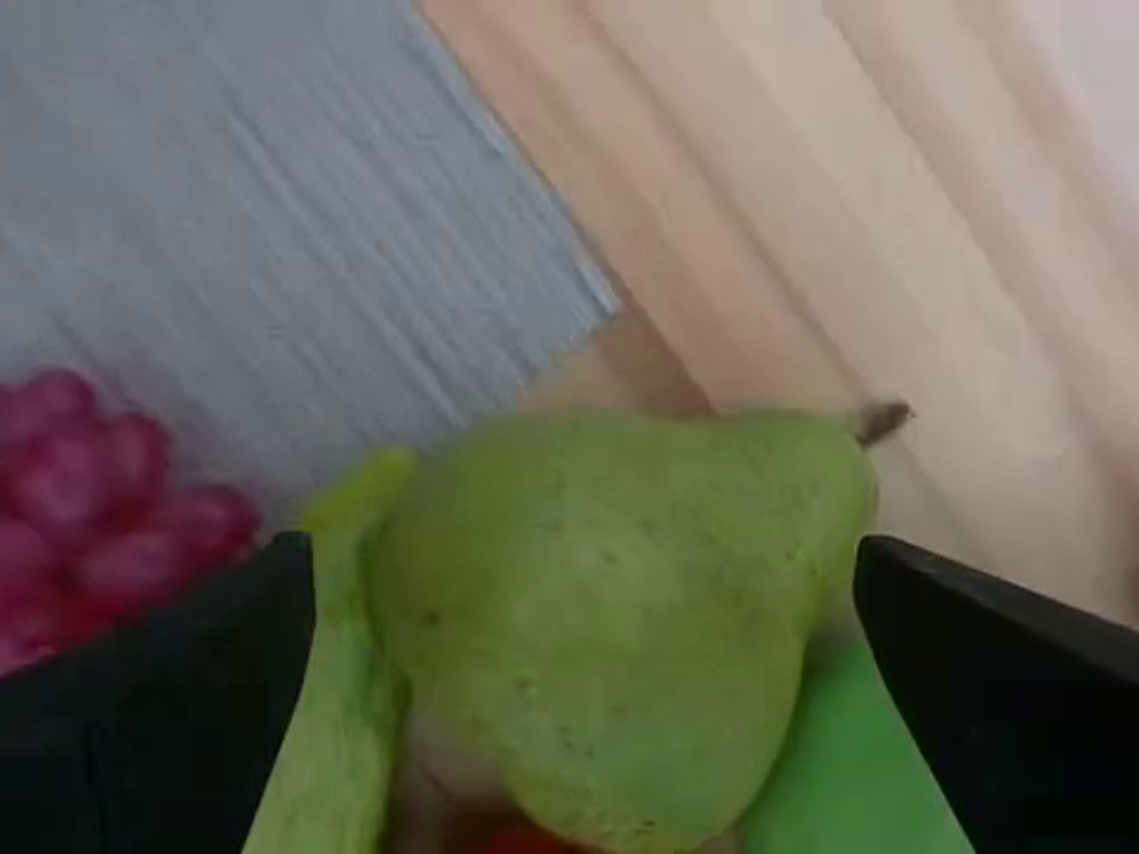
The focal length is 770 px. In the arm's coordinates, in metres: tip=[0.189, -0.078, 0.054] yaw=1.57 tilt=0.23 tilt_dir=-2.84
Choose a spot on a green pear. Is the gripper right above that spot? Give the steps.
Green pear: at (615, 603)
Where the gripper would land: (599, 542)
Offset right in the picture ≈ 0.003 m
Offset up in the picture ≈ -0.010 m
Picture right, in the arm's axes = (cos(yaw), sin(yaw)) = (cos(1.57), sin(1.57)) = (0.001, 1.000)
Picture up, in the arm's axes = (-sin(yaw), cos(yaw)) = (-1.000, 0.001)
Move = offset right × picture right + offset up × picture up = 0.003 × (0.001, 1.000) + (-0.010) × (-1.000, 0.001) = (0.010, 0.003) m
Target = tip + move = (0.189, -0.078) + (0.010, 0.003) = (0.199, -0.075) m
Distance to move = √(0.010² + 0.003²) = 0.010 m
Lined up (within 0.02 m)? 0.010 < 0.02, so yes
